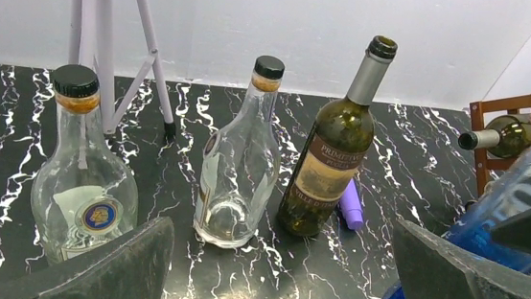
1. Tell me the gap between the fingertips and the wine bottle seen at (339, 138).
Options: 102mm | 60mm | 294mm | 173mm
294mm
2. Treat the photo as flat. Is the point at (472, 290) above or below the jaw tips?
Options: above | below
below
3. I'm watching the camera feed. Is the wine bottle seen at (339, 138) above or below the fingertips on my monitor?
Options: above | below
above
